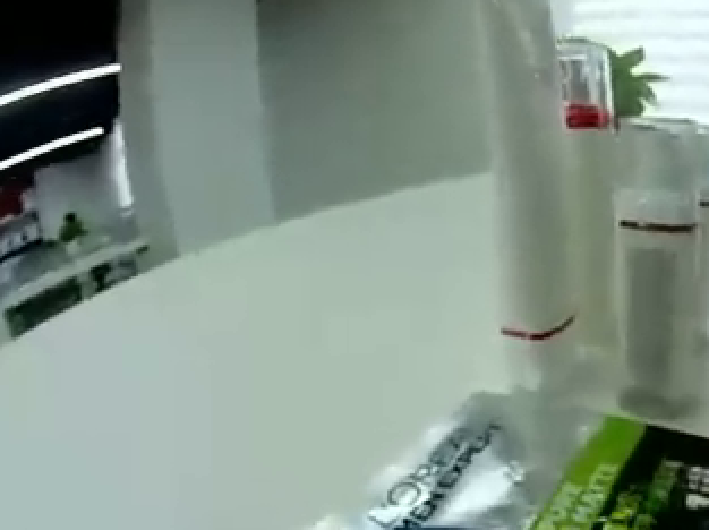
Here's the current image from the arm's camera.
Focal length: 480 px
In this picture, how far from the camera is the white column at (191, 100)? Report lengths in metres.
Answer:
2.50
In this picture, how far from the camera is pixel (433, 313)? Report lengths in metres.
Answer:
0.34
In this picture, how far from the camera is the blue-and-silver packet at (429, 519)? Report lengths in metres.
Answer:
0.14
